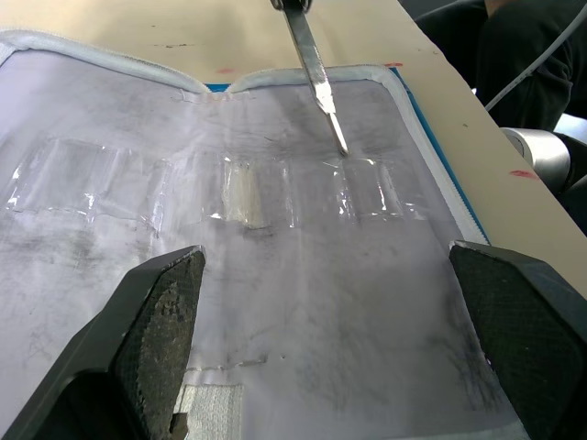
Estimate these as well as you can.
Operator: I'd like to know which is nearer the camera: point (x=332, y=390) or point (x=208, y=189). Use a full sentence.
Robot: Measured from the camera, the closer of point (x=332, y=390) and point (x=208, y=189) is point (x=332, y=390).
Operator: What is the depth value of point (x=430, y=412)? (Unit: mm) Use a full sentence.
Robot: In this image, the depth of point (x=430, y=412) is roughly 79 millimeters.
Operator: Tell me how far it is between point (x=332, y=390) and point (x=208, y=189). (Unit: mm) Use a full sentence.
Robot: Measured in 3D, the distance from point (x=332, y=390) to point (x=208, y=189) is 74 millimeters.
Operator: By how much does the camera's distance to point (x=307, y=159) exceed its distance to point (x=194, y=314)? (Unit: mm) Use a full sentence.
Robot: Relative to the camera, point (x=307, y=159) is deeper than point (x=194, y=314) by 45 millimeters.
